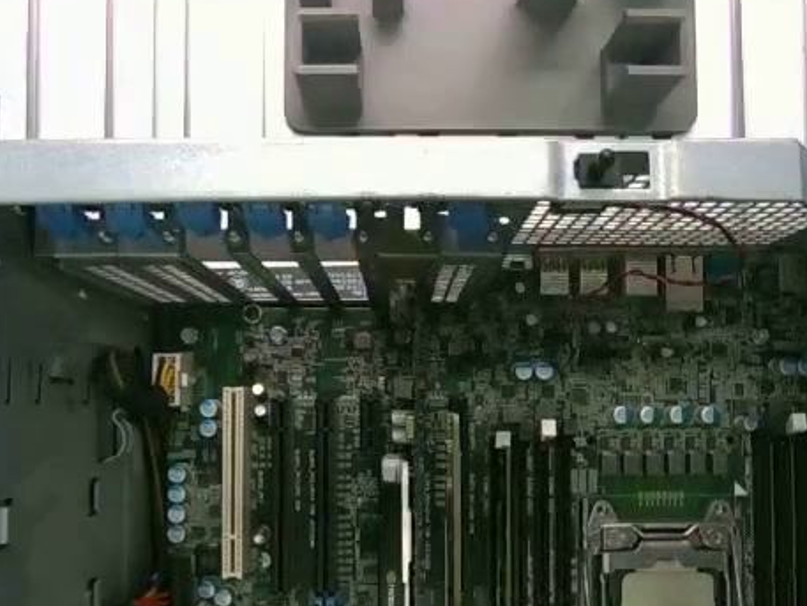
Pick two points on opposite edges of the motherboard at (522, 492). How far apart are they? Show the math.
True span ≈ 27.3 cm
Edge pixels: (167, 495), (755, 491)
Span in pixels = sqrt((755 - 167)^2 + (495 - 491)^2) = 588 px
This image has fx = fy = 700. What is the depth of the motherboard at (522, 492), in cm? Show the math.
Depth = focal length * true span / span in pixels = 700 * 27.3 / 588 = 32.5 cm
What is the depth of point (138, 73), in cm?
35.2
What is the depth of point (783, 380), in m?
0.332
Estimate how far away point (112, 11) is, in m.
0.354
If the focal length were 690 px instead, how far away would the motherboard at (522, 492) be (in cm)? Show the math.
Depth = focal length * true span / span in pixels = 690 * 27.3 / 588 = 32.0 cm
